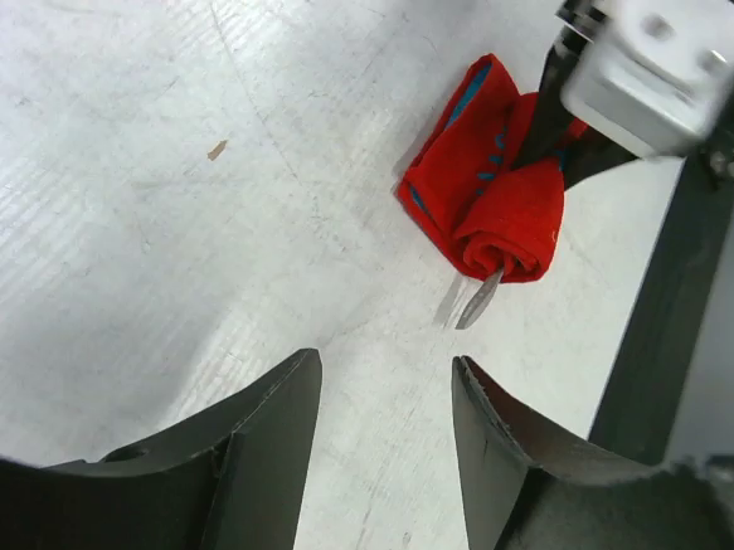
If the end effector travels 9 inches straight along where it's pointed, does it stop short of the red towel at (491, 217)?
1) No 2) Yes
1) No
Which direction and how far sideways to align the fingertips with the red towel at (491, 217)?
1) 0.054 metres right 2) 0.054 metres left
1) 0.054 metres right
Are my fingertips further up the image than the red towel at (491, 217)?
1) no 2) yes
1) no
